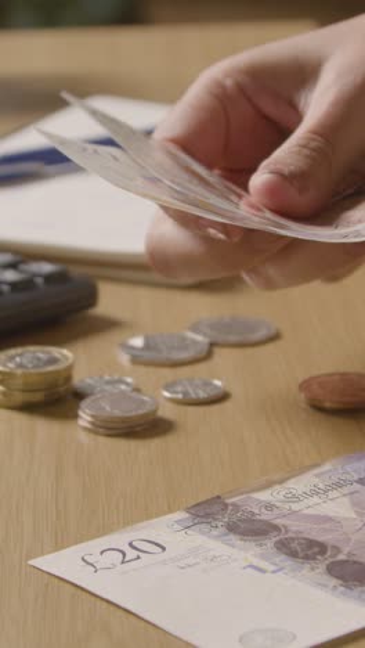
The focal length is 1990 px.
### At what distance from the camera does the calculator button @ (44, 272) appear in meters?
around 0.694 m

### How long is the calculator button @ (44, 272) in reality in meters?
around 0.018 m

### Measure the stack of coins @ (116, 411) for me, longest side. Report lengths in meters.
around 0.023 m

